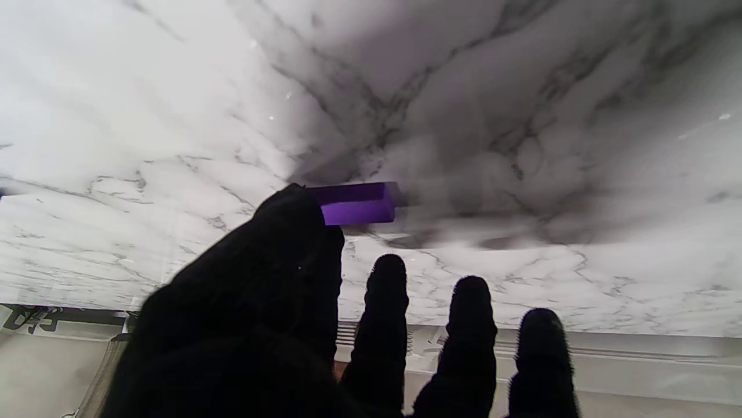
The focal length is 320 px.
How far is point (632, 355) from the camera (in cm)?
40.8
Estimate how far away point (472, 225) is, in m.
0.14
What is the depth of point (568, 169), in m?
0.10
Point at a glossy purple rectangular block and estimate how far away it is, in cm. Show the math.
Position in the image: (356, 204)
Edge pixels: (353, 184), (356, 225)
Size in the image = √((356 - 353)² + (225 - 184)²) = 41 px
Actual size ≈ 1.5 cm
Distance = focal length · actual size / size in the image = 320 · 1.5 / 41 = 11.7 cm
